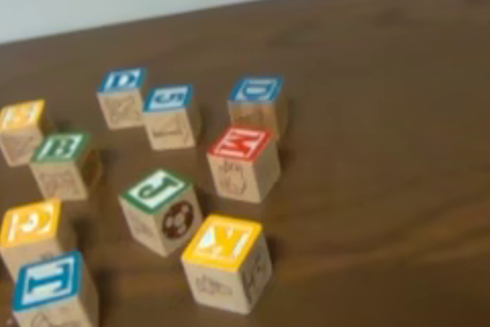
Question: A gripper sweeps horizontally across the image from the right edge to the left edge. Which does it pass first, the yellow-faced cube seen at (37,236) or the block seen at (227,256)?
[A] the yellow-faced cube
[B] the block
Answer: [B]

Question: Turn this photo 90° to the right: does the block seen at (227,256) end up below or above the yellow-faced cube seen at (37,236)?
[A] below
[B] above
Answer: [A]

